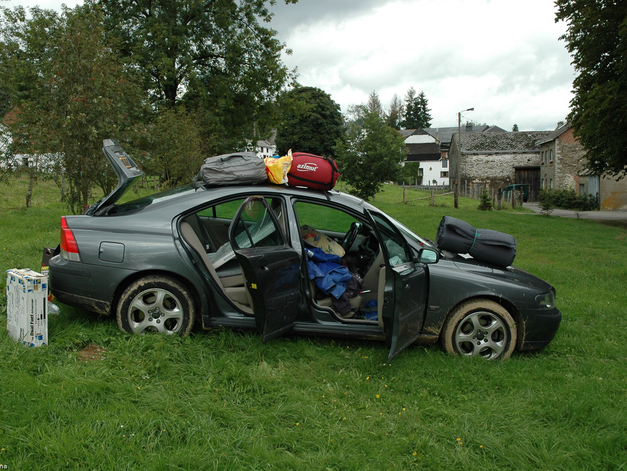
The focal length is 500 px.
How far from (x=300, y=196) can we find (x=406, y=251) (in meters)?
1.10

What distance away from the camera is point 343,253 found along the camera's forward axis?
17.6 ft

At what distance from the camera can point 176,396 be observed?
3.54 meters

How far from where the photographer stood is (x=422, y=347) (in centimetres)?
487

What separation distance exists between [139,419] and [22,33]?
19.4m

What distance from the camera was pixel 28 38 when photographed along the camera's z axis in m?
15.5

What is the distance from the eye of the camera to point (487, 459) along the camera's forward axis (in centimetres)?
314

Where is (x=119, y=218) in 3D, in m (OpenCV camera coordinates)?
(-1.79, -0.16, 4.57)

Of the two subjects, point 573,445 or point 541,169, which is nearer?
point 573,445

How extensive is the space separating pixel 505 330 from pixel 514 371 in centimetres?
43

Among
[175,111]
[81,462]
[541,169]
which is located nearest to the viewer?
[81,462]

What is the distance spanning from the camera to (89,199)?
37.0 feet

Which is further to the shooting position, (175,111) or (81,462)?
(175,111)

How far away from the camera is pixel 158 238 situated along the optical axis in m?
4.45

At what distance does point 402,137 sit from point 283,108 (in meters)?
8.88

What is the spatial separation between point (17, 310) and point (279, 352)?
2219mm

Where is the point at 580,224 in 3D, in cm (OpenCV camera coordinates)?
(1128, -46, 2141)

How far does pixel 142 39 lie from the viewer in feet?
73.5

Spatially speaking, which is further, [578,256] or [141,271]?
[578,256]

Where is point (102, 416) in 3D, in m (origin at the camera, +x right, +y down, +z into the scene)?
(-1.34, 1.14, 3.12)

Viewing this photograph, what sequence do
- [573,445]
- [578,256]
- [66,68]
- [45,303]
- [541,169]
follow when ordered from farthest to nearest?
[541,169]
[578,256]
[66,68]
[45,303]
[573,445]

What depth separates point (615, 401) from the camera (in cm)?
394

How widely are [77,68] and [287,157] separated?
5.88 metres
